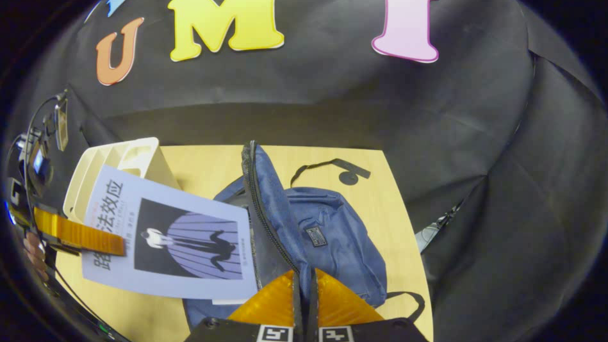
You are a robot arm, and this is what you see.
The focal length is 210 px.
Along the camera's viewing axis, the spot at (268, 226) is 5.6 inches out.
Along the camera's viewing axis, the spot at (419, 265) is 14.6 inches out.
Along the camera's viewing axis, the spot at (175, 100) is 22.2 inches out.
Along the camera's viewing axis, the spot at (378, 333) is 2.1 inches out.
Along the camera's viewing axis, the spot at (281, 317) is 2.9 inches out.
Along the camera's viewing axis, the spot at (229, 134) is 26.0 inches out.
